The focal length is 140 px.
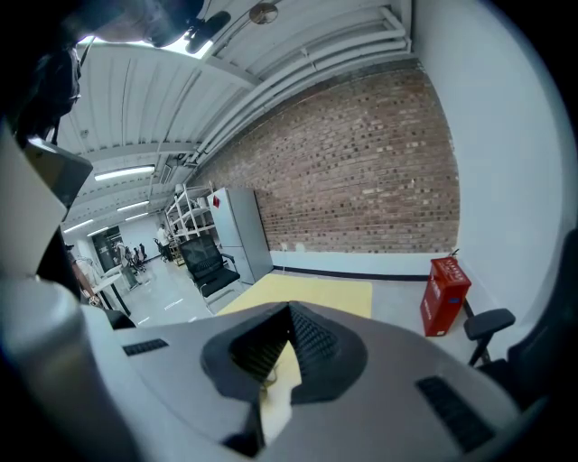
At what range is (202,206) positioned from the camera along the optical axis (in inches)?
101.00

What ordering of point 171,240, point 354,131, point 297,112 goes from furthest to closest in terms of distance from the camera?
point 171,240
point 297,112
point 354,131

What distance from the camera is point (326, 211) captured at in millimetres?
1616

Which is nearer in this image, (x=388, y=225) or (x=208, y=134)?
(x=388, y=225)

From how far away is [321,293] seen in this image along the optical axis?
55.0cm

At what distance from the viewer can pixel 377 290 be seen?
133.1 cm

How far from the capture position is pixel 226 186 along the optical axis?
241.6 centimetres

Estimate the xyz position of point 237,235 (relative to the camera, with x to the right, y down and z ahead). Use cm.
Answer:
(-72.0, 4.0, 176.8)

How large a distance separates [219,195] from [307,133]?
4.443 feet

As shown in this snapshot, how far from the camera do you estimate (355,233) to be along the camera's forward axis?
1.52m

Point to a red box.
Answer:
(445, 292)

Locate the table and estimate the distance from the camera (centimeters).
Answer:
[312, 292], 57.4 centimeters

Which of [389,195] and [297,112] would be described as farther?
[297,112]

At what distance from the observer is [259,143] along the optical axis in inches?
69.46

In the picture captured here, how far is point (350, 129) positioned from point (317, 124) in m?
0.39

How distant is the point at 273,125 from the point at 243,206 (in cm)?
119.3

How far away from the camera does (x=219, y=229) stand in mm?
1934

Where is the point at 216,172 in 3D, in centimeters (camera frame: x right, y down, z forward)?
(-151.6, -123.2, 246.1)

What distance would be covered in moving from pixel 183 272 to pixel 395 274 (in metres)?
4.40
